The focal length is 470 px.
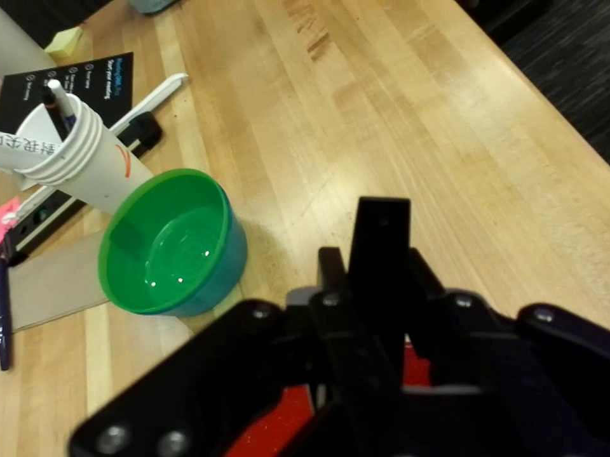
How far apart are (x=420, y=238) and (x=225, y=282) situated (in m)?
0.146

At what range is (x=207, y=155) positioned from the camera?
0.455m

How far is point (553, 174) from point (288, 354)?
0.261 m

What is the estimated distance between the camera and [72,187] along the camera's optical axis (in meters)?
0.389

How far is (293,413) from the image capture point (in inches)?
11.39

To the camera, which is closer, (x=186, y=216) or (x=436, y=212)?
(x=436, y=212)

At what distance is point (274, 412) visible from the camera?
0.296m

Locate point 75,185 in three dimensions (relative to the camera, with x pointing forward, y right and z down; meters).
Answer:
(0.388, -0.195, -0.036)

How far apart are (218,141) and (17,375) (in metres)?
0.293

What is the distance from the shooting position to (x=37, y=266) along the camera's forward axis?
0.480m

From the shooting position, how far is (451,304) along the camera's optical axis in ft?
0.418

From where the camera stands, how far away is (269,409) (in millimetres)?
119

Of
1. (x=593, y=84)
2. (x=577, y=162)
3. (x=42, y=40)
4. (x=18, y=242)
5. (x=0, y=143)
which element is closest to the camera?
(x=577, y=162)

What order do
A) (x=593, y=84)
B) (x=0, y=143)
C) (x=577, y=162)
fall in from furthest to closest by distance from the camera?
(x=593, y=84)
(x=0, y=143)
(x=577, y=162)

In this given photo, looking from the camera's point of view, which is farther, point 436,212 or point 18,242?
point 18,242

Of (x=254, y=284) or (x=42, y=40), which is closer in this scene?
(x=254, y=284)

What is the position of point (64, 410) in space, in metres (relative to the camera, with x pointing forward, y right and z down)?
(0.391, -0.206, 0.156)

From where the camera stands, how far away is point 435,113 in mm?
366

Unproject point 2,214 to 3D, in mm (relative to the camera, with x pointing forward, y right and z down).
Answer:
(548, -364, -17)

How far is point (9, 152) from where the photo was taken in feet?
1.138

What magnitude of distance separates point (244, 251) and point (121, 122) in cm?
23.7

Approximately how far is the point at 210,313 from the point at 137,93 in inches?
12.54

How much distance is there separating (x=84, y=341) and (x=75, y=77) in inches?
13.61
